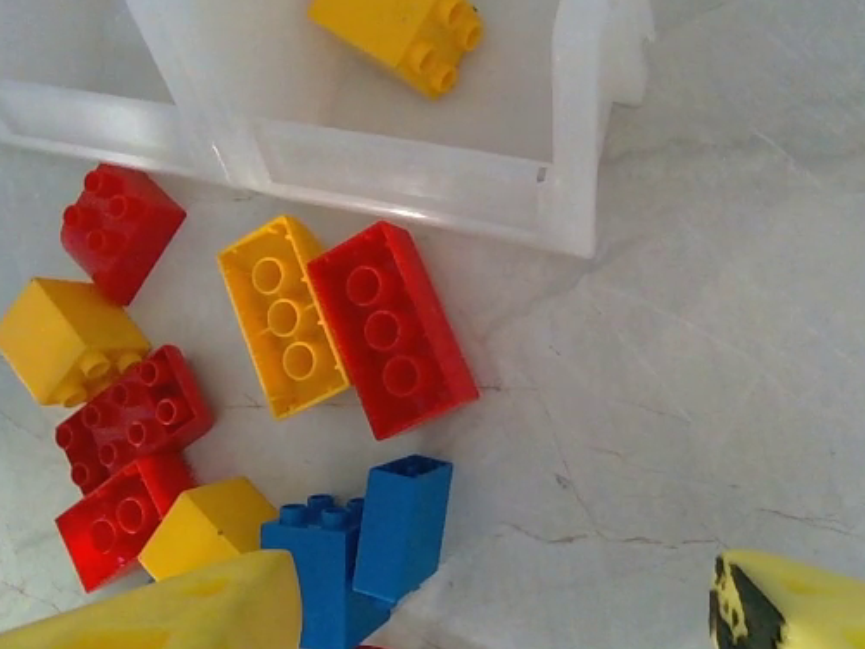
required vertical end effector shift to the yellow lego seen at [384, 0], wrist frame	2.8 inches up
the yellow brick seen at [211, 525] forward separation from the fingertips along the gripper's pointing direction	4.1 inches
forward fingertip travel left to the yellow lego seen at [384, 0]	6.3 inches
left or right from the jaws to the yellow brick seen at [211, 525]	left
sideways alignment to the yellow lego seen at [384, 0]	1.4 inches to the left
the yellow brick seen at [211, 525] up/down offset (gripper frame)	3.4 inches down
